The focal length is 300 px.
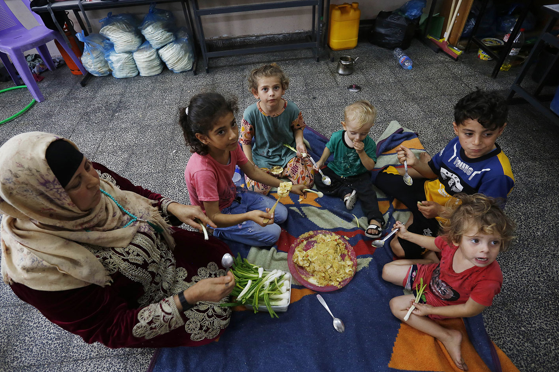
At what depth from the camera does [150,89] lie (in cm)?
407

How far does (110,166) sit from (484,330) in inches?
128

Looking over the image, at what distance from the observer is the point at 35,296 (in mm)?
1144

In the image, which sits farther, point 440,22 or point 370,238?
point 440,22

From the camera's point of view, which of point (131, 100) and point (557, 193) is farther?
point (131, 100)

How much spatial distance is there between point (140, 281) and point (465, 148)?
1961mm

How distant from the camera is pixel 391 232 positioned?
6.89ft

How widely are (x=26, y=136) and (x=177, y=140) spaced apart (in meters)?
2.19

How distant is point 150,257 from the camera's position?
1.45 metres

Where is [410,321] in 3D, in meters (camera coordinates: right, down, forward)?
(0.75, 0.77, 1.75)

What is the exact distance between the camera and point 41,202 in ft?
3.53

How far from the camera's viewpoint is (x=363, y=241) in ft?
7.24

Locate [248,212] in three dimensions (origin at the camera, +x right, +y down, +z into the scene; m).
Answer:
(-0.19, 0.16, 1.82)

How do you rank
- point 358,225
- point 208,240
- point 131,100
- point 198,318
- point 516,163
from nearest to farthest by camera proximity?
point 198,318, point 208,240, point 358,225, point 516,163, point 131,100

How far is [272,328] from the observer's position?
1812 mm

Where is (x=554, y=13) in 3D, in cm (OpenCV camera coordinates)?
(256, -160, 281)

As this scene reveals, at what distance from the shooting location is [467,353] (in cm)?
166

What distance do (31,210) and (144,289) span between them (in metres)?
0.63

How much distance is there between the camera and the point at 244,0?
438 cm

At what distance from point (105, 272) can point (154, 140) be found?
2.27 metres

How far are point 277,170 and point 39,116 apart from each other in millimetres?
3222

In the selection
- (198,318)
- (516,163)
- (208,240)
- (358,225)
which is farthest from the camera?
(516,163)
